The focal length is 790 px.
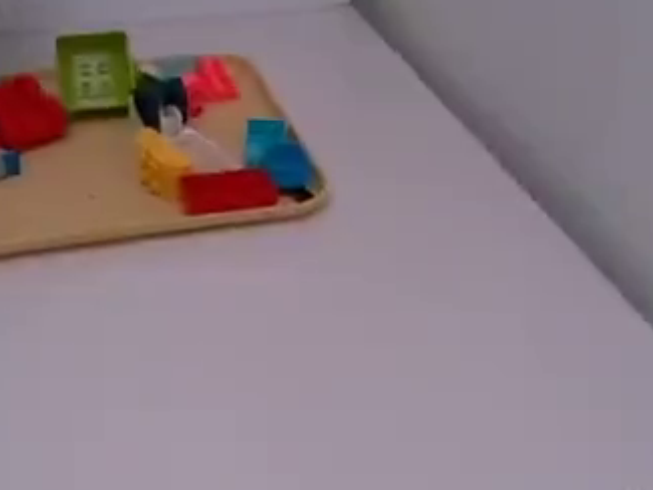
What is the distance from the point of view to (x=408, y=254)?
0.549 metres

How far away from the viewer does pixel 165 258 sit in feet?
1.719

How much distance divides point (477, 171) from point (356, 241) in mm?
144

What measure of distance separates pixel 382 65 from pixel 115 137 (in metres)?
0.294

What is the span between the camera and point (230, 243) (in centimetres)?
54.2

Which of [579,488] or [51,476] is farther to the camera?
[579,488]

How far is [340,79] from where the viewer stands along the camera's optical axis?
0.764m

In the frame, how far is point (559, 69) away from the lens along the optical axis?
61.0cm

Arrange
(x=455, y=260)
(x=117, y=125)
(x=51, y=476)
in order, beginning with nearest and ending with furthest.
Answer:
(x=51, y=476)
(x=455, y=260)
(x=117, y=125)

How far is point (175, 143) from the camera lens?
61.2 centimetres

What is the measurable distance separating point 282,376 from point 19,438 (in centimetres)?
14.7

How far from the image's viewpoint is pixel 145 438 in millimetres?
402

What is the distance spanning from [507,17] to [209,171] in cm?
27.8

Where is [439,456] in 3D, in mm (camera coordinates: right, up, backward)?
(57, -109, -412)

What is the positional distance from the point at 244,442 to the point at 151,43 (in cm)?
52.6

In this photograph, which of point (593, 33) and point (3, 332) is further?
point (593, 33)

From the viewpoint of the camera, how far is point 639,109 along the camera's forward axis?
21.16 inches

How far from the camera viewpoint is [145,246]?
1.747 feet

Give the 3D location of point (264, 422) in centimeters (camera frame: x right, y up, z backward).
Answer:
(-3.4, -9.5, -41.9)

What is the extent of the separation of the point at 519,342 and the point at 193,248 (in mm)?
218

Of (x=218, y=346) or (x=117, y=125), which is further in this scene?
(x=117, y=125)

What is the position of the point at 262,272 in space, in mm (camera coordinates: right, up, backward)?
(-43, -18, -521)

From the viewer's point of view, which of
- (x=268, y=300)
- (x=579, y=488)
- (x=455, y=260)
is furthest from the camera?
(x=455, y=260)
